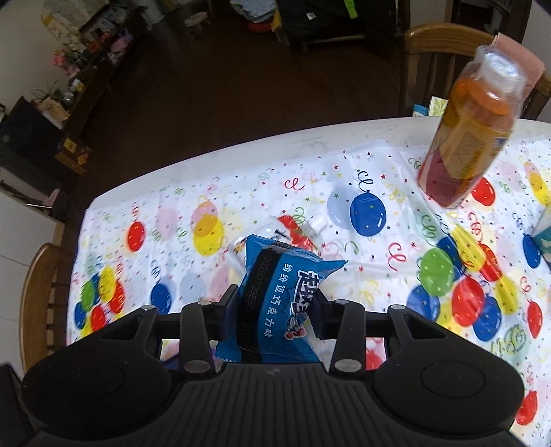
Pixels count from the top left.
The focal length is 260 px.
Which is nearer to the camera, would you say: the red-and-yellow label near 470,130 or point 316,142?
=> the red-and-yellow label near 470,130
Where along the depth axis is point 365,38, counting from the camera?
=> 126.9 centimetres
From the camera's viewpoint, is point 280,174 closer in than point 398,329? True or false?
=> false
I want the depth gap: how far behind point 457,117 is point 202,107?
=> 134.3 centimetres
